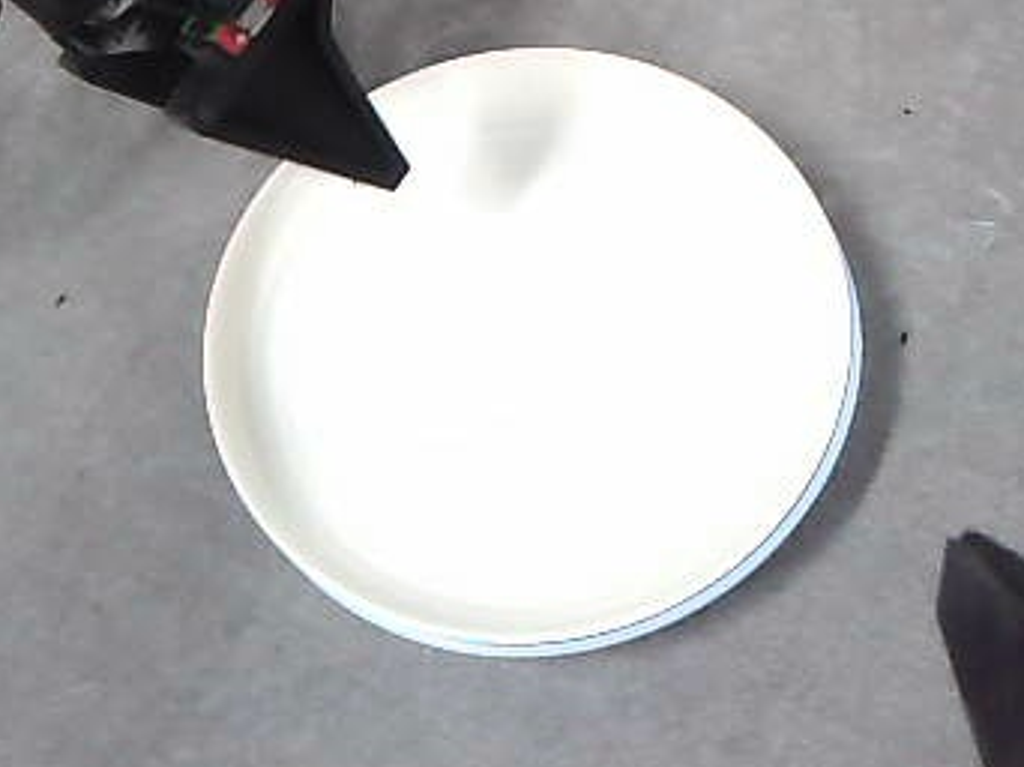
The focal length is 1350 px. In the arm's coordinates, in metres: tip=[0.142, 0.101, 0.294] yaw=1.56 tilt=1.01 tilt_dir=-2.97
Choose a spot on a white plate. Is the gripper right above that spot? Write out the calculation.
White plate: at (531, 346)
Where the gripper would land: below the image
Error right in the image ≈ -0.045 m
Error up in the image ≈ 0.185 m
Image right, in the arm's axes = (cos(yaw), sin(yaw)) = (cos(1.56), sin(1.56)) = (0.011, 1.000)
Image up, in the arm's axes = (-sin(yaw), cos(yaw)) = (-1.000, 0.011)
Move = error right × image right + error up × image up = -0.045 × (0.011, 1.000) + 0.185 × (-1.000, 0.011) = (-0.185, -0.043) m
New position = tip + move = (0.142, 0.101) + (-0.185, -0.043) = (-0.043, 0.058) m
Length of the move = √((-0.185)² + (-0.043)²) = 0.190 m
Lined up (within 0.02 m)? 0.190 ≥ 0.02, so no
